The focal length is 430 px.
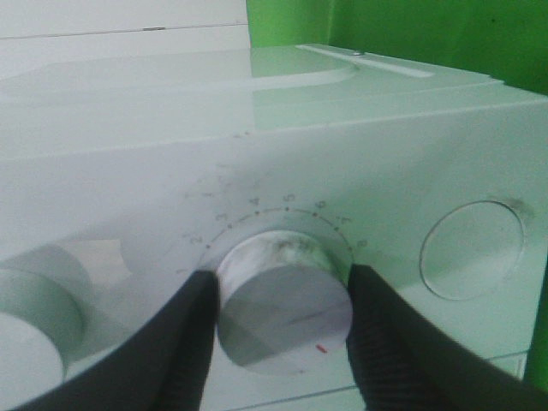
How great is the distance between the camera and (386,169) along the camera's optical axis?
0.394 ft

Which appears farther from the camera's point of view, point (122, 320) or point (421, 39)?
point (421, 39)

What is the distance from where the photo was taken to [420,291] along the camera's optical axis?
0.138m

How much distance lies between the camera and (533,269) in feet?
0.465

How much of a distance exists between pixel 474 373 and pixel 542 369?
125 millimetres

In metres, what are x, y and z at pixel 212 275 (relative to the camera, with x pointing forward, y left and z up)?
(0.111, 0.016, -0.022)

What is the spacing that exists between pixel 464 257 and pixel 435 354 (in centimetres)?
6.5

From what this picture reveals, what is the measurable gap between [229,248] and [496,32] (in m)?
0.145

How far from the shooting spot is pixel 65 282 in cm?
11.8

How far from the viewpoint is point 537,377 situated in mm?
173

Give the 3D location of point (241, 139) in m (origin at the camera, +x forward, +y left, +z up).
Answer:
(0.108, 0.008, 0.013)

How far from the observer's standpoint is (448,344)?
8.5cm

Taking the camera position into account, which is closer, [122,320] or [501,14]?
[122,320]

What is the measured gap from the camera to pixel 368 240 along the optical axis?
127 mm

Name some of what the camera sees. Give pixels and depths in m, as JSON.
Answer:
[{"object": "round button", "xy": [471, 248], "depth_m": 0.135}]

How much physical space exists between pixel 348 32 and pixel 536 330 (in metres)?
0.259

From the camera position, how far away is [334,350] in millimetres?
116

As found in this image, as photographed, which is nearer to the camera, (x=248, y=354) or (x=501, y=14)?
(x=248, y=354)
